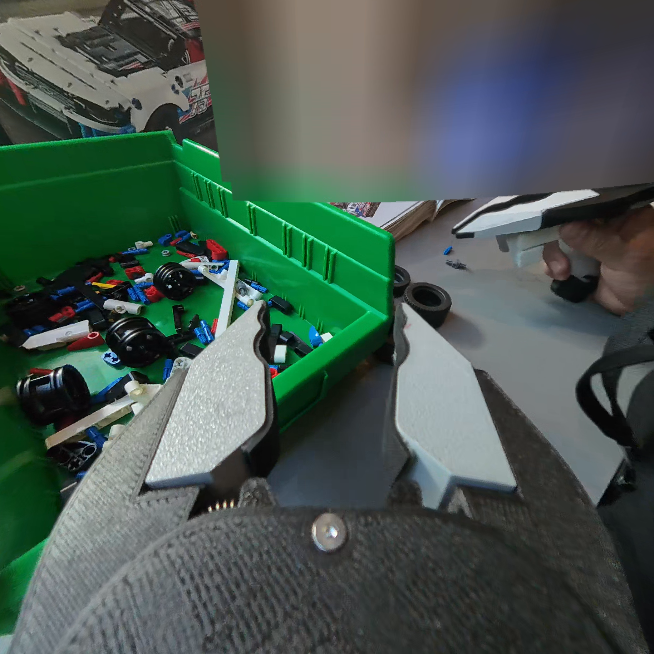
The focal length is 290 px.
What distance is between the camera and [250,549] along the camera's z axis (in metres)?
0.047

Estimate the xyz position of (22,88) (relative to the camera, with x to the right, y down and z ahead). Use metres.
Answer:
(-0.372, -0.292, 0.365)

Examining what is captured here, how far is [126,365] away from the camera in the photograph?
0.651 ft

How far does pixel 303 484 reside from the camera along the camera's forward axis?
16.3cm

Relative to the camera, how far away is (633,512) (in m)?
0.152

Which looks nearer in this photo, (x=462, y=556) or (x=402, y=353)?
(x=462, y=556)

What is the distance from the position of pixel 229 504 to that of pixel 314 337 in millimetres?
168

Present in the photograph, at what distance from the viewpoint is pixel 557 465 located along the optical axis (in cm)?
6.3

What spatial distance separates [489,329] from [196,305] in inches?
10.53

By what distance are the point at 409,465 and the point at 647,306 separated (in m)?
0.202

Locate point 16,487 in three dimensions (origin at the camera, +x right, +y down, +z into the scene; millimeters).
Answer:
(-132, 69, 125)

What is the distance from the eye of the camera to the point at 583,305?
29.7cm

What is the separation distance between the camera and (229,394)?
82 mm

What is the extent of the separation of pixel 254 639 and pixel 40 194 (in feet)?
1.149

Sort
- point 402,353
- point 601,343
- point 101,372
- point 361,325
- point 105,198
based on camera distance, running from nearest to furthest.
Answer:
point 402,353
point 361,325
point 101,372
point 601,343
point 105,198

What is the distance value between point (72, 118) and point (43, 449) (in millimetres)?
465

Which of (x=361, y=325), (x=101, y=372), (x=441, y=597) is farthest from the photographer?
(x=101, y=372)

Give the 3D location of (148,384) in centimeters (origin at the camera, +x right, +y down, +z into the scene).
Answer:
(-11.9, 3.9, 19.5)

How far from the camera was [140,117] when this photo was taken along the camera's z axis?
17.18 inches

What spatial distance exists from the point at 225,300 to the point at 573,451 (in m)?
0.280

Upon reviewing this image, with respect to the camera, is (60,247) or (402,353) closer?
(402,353)

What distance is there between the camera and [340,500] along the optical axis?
0.158m
